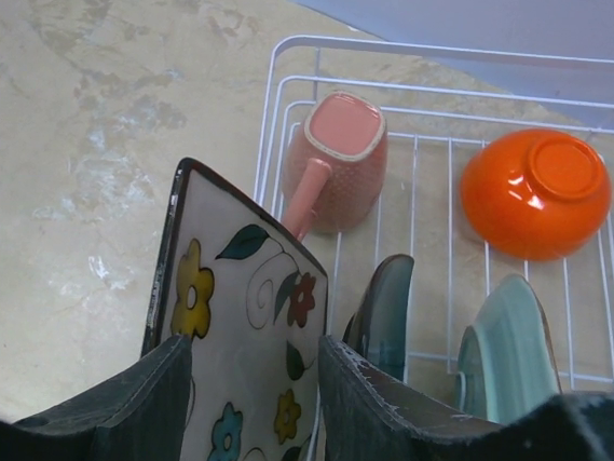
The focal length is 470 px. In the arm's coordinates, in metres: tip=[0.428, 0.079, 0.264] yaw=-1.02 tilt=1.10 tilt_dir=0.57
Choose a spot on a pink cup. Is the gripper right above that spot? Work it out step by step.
Pink cup: at (338, 150)
Spot straight below the gripper: (268, 378)
Gap right in the picture ≈ 0.050 m
Gap up in the picture ≈ 0.133 m
Picture right, in the arm's axes = (cos(yaw), sin(yaw)) = (cos(-1.02), sin(-1.02)) = (0.523, -0.852)
Picture up, in the arm's axes = (-sin(yaw), cos(yaw)) = (0.852, 0.523)
Move = gap right * picture right + gap up * picture up = 0.050 * (0.523, -0.852) + 0.133 * (0.852, 0.523) = (0.139, 0.027) m
Goal = tip + move = (0.428, 0.079) + (0.139, 0.027) = (0.567, 0.106) m
Length of the move = sqrt(0.139^2 + 0.027^2) = 0.142 m
Lined up (within 0.02 m)? 0.142 >= 0.02, so no
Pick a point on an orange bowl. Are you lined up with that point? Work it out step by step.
Orange bowl: at (535, 179)
Spot straight below the gripper: (268, 378)
Gap right in the picture ≈ 0.197 m
Gap up in the picture ≈ 0.128 m
Picture right, in the arm's axes = (cos(yaw), sin(yaw)) = (cos(-1.02), sin(-1.02)) = (0.523, -0.852)
Picture up, in the arm's axes = (-sin(yaw), cos(yaw)) = (0.852, 0.523)
Move = gap right * picture right + gap up * picture up = 0.197 * (0.523, -0.852) + 0.128 * (0.852, 0.523) = (0.212, -0.101) m
Goal = tip + move = (0.428, 0.079) + (0.212, -0.101) = (0.640, -0.022) m
Length of the move = sqrt(0.212^2 + (-0.101)^2) = 0.235 m
Lined up (within 0.02 m)? 0.235 >= 0.02, so no
